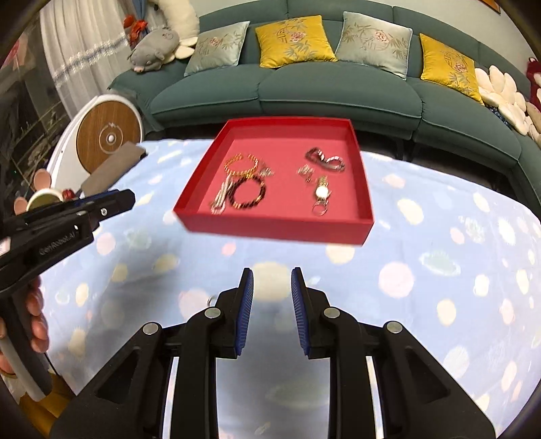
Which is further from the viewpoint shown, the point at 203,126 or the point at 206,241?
the point at 203,126

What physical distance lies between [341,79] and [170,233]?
2.812 feet

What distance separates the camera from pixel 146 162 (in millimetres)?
434

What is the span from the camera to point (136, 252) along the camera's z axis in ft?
0.90

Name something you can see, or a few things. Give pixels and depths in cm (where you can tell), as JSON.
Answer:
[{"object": "dark beaded bracelet", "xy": [247, 193]}, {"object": "gold bracelet", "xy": [241, 164]}, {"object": "small ring", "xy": [212, 300]}, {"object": "gold watch", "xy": [322, 192], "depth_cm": 28.6}, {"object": "dark-and-silver bracelet", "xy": [324, 162]}, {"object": "red tray", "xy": [271, 231], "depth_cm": 24.5}]

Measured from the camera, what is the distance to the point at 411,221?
0.812 feet

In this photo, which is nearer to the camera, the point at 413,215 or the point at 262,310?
the point at 262,310

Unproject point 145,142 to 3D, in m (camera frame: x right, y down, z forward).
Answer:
(-0.374, -0.229, 0.509)

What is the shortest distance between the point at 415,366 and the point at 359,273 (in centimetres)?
18.1

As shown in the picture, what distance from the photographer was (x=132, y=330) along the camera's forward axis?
197 millimetres

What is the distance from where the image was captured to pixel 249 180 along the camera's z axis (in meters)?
0.33

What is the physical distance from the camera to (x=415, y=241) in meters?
0.23

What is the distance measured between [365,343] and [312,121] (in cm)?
37.6

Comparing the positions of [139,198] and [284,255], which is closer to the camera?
[284,255]

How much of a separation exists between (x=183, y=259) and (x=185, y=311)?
0.07 metres

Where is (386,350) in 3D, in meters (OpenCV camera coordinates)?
(0.043, 0.048, 0.056)

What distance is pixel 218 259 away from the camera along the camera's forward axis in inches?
9.98

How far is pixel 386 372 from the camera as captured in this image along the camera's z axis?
50 millimetres
